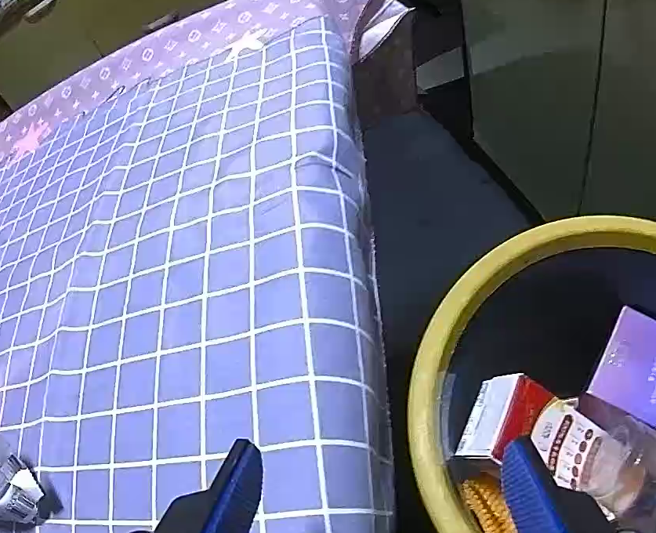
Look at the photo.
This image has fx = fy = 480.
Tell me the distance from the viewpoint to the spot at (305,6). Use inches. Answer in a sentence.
The depth of the spot at (305,6) is 15.8 in.

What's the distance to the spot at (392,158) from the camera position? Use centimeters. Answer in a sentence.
Seen from the camera, the spot at (392,158) lies at a depth of 131.7 cm.

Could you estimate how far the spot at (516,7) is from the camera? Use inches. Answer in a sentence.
From where the picture was taken, the spot at (516,7) is about 27.0 in away.

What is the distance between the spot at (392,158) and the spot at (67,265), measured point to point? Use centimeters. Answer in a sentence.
The straight-line distance between the spot at (392,158) and the spot at (67,265) is 111.8 cm.

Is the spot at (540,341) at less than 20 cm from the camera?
no

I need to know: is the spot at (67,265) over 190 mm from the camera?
yes

